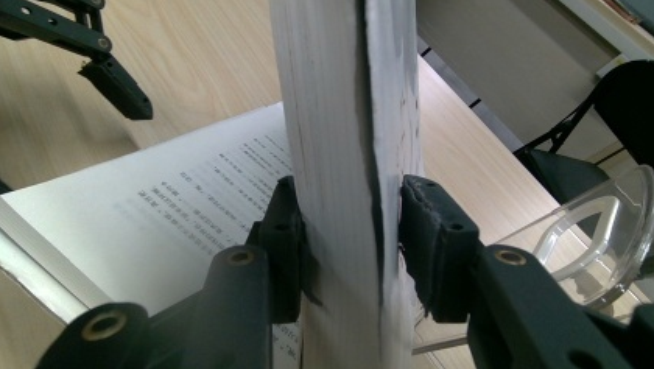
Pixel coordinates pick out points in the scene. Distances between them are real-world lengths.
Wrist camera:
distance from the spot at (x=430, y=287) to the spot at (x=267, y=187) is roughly 131 mm
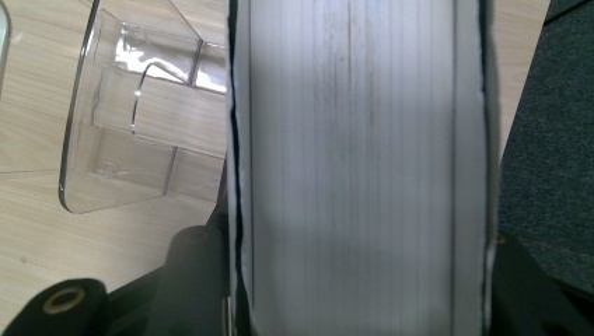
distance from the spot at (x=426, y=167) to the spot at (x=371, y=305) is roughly 31 mm
